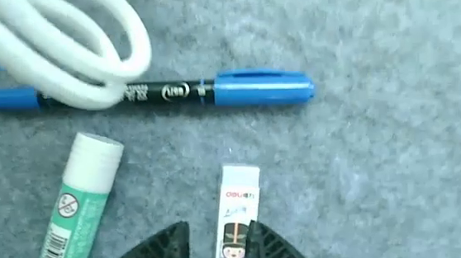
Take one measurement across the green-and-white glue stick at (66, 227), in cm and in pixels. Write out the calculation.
Physical span ~ 1.9 cm
Endpoints: (49, 222), (94, 236)
Apparent span = sqrt((94 - 49)**2 + (236 - 222)**2) = 47 px
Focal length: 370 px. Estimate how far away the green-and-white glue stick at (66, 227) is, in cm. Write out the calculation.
Depth = focal length * physical span / apparent span = 370 * 1.9 / 47 = 15.0 cm
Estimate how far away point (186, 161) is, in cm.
16.5
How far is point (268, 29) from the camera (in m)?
0.162
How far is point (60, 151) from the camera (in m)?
0.168
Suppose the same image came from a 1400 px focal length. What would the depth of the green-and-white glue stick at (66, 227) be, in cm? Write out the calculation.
Depth = focal length * physical span / apparent span = 1400 * 1.9 / 47 = 56.6 cm
